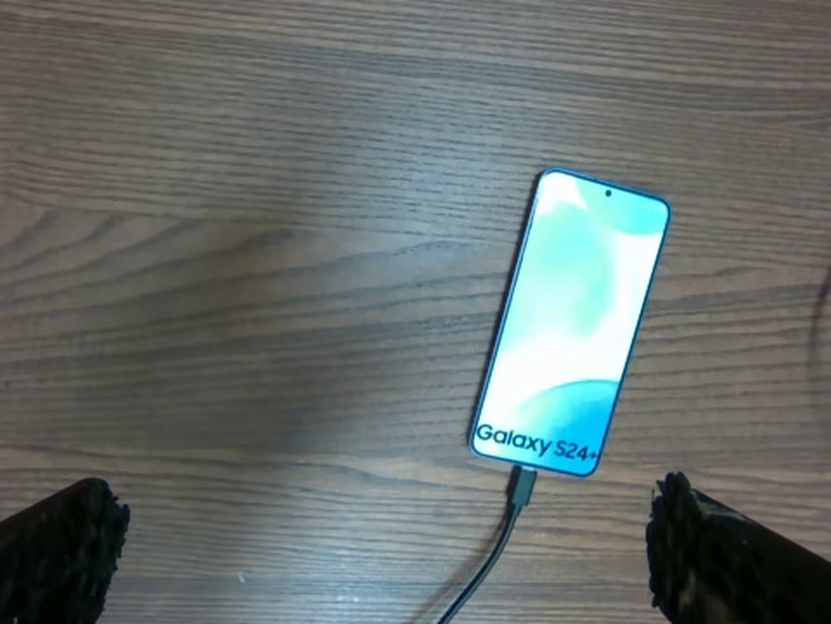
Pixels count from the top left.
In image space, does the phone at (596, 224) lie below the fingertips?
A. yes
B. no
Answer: B
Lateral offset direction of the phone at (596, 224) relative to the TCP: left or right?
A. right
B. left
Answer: A
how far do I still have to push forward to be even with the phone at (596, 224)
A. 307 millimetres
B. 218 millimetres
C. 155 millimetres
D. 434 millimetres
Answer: B
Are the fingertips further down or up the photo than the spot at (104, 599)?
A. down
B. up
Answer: B
